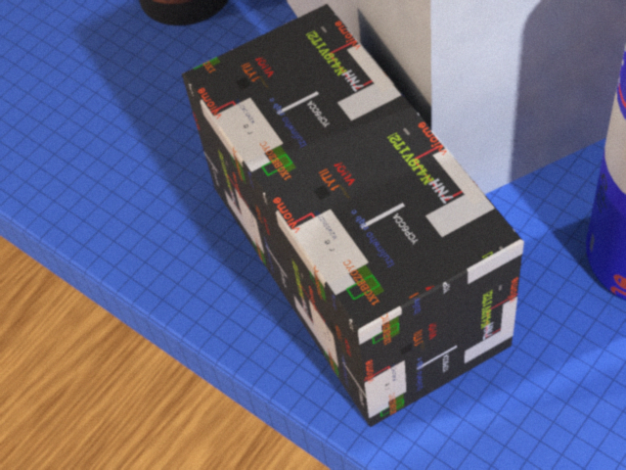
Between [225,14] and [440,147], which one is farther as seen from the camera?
[225,14]

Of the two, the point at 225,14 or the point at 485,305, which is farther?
the point at 225,14

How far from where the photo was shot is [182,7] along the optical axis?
20.71 inches

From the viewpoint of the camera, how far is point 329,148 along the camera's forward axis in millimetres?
393

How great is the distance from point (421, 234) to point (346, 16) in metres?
0.124

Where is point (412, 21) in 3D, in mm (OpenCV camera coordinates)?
(34, -73, 384)

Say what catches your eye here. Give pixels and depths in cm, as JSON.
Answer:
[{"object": "box", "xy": [357, 211], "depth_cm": 37.8}]

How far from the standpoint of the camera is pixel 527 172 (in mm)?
471

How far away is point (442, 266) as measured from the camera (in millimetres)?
363

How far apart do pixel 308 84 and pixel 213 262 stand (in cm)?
9.3

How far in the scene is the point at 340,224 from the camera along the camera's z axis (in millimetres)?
375

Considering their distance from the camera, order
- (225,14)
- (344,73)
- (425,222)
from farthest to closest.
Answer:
(225,14), (344,73), (425,222)

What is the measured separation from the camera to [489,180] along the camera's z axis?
46.2 cm

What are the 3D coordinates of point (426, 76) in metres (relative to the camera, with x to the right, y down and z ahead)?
(0.040, -0.055, 0.395)

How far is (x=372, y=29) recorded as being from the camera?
0.431 metres

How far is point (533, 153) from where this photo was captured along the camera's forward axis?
1.511 feet

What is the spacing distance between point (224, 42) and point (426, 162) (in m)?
0.176

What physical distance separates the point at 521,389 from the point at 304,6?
0.665 feet
